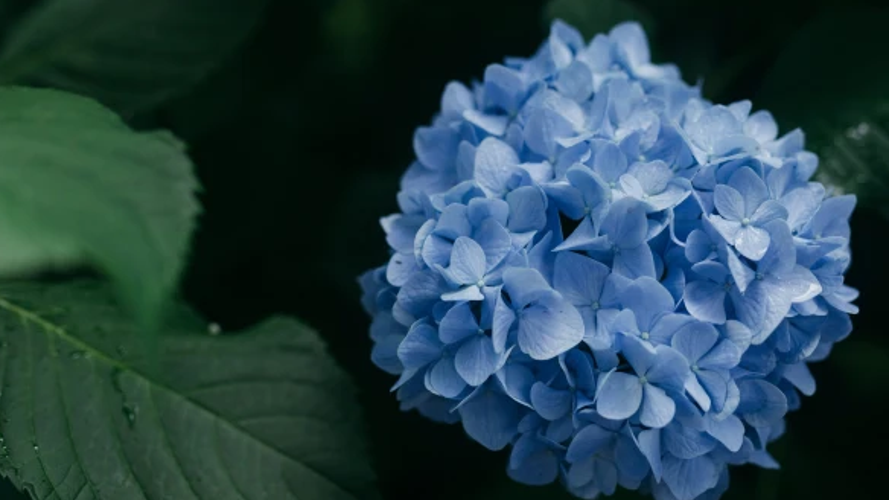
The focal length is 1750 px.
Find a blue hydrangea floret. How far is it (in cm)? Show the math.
Pixel: (609, 275)
Endpoints: (404, 179), (824, 357)
Span in the image = √((824 − 404)² + (357 − 179)²) = 456 px
Physical span ≈ 13.6 cm
Depth = focal length × physical span / span in the image = 1750 × 13.6 / 456 = 52.2 cm
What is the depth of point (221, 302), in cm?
74.5
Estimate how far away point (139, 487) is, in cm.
54.4
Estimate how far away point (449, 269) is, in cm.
51.3
